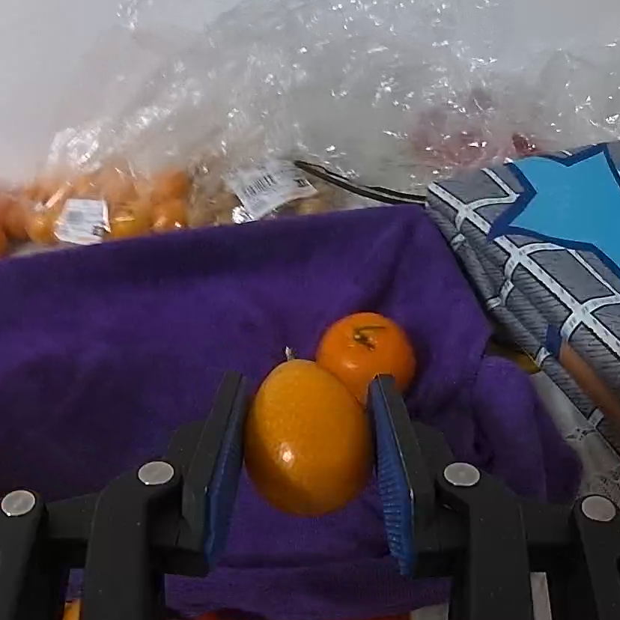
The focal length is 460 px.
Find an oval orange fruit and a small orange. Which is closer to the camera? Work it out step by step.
Oval orange fruit: at (309, 445), depth ≈ 9.3 cm
Small orange: at (364, 347), depth ≈ 18.3 cm
Depths: 9.3 < 18.3
Closer to the camera: oval orange fruit
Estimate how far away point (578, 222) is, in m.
0.228
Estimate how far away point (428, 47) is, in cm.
34.2
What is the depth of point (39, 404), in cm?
21.6
